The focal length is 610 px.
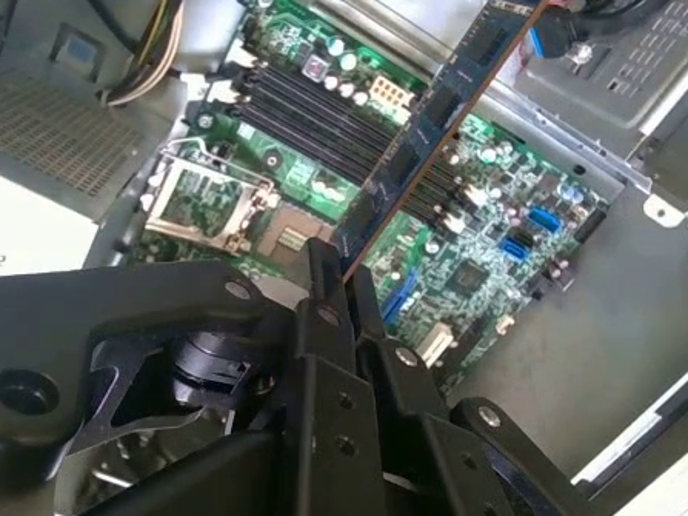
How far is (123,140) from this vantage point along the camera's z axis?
0.30 meters

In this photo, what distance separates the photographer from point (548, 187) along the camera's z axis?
37.5cm

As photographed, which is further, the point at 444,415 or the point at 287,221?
the point at 287,221

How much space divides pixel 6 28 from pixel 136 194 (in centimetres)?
11.4

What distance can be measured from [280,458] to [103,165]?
21.6 centimetres

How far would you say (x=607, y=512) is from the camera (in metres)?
0.28

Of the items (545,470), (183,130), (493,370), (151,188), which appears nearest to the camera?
(545,470)

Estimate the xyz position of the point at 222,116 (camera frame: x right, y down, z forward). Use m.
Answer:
(-0.069, -0.079, 0.345)

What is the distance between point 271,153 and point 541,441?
0.740 ft

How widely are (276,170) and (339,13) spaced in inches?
3.62

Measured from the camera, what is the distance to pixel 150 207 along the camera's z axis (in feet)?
1.11

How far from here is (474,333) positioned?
41.8cm

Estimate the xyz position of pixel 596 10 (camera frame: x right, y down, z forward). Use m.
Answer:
(0.115, -0.113, 0.291)

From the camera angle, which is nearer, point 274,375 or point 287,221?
point 274,375

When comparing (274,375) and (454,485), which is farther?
(274,375)

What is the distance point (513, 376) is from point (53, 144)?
0.30 meters

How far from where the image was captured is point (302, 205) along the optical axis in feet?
1.22

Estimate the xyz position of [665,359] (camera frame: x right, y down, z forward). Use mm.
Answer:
(154, 49, 296)

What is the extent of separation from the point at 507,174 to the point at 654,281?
101 millimetres

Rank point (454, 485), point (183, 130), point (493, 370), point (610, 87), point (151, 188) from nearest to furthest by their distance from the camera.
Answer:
point (454, 485) → point (610, 87) → point (151, 188) → point (183, 130) → point (493, 370)

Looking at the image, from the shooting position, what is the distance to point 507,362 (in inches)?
16.08

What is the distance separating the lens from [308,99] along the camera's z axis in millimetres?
338

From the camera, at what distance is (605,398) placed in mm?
318
